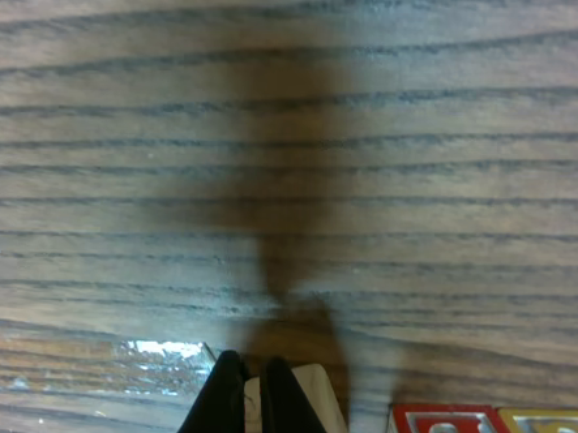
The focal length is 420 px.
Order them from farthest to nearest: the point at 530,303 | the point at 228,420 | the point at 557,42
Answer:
the point at 530,303 > the point at 557,42 > the point at 228,420

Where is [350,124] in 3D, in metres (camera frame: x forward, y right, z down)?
(0.098, 0.014, -0.021)

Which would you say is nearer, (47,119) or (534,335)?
(47,119)

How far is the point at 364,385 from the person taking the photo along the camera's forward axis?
0.397 ft

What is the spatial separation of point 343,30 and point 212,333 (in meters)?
0.082

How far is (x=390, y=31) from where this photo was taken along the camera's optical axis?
9.1cm

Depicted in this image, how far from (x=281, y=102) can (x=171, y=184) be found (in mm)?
33

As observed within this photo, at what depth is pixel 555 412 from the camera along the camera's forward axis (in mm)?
124

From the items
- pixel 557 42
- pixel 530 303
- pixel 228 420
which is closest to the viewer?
pixel 228 420

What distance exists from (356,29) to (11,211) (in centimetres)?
9.4

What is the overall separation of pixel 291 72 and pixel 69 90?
5.1cm

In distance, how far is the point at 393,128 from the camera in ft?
0.322

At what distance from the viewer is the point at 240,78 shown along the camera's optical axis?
9.4cm

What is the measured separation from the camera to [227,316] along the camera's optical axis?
0.113m

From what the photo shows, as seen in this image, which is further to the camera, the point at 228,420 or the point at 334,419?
the point at 334,419

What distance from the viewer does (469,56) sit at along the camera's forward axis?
9.3 centimetres

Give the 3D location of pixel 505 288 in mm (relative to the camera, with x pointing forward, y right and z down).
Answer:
(112, 55, 19)

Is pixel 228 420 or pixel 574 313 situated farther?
pixel 574 313

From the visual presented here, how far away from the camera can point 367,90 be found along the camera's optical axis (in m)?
0.095

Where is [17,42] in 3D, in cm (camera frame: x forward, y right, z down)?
(9.0, -6.0, -3.9)

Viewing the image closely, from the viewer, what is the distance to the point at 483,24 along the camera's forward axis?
9.1cm

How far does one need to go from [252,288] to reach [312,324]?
0.063ft

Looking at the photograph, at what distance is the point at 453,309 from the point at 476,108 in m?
0.051
